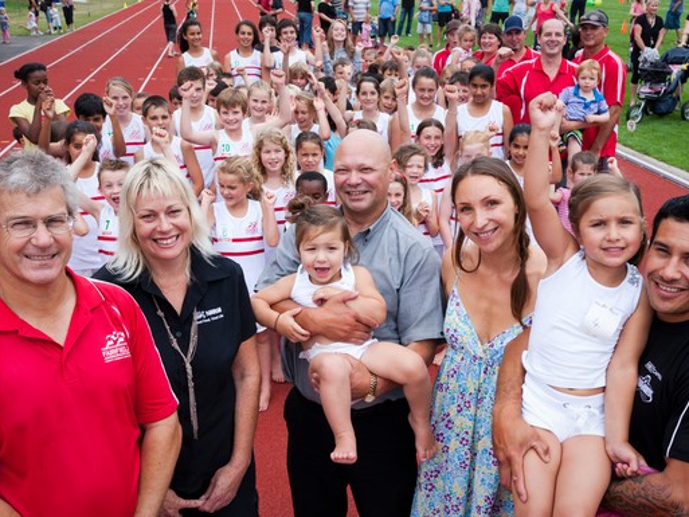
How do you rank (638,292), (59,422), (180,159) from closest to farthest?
(59,422) → (638,292) → (180,159)

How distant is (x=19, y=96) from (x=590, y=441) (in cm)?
2067

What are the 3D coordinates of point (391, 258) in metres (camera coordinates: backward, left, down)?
(-3.07, -0.22, 0.00)

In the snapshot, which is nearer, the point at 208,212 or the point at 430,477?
the point at 430,477

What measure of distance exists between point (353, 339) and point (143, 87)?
62.7 ft

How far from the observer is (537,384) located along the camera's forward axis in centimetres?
271

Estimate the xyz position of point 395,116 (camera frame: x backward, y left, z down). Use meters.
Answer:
(-7.31, -0.57, -1.59)

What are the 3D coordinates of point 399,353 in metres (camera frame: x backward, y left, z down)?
(-2.88, -0.24, 0.42)

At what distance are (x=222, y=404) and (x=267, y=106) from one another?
479cm

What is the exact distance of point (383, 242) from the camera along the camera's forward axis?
122 inches

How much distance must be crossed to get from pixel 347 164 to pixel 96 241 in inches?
120

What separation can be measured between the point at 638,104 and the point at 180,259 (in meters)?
14.1

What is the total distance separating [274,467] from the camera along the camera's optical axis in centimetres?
465

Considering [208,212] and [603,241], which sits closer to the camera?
[603,241]

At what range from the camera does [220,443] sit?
282 centimetres

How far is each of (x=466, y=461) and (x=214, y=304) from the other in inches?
51.0

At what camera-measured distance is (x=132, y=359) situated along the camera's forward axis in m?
2.35

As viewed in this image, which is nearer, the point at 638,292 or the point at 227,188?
the point at 638,292

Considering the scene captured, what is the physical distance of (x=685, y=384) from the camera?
2.21 m

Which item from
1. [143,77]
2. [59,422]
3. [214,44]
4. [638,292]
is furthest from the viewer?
[214,44]

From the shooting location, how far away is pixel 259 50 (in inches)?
415

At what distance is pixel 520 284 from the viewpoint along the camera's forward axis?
2815mm

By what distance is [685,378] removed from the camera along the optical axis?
2216mm
